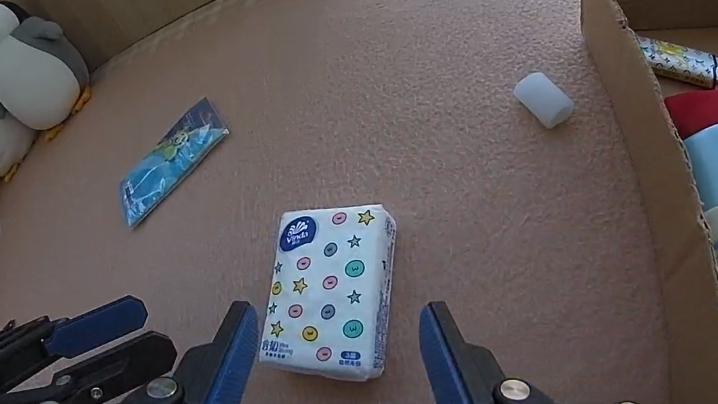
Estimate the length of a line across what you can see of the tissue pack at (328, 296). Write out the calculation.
Physical size ≈ 7.5 cm
Endpoints: (319, 376), (339, 207)
Size in pixels = √((339 - 319)² + (376 - 207)²) = 170 px
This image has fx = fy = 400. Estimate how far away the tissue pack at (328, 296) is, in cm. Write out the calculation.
Depth = focal length × physical size / size in pixels = 400 × 7.5 / 170 = 17.6 cm
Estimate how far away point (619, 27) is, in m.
0.123
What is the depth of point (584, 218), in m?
0.161
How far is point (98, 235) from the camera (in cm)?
31.4
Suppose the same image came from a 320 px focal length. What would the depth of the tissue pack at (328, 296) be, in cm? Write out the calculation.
Depth = focal length × physical size / size in pixels = 320 × 7.5 / 170 = 14.1 cm
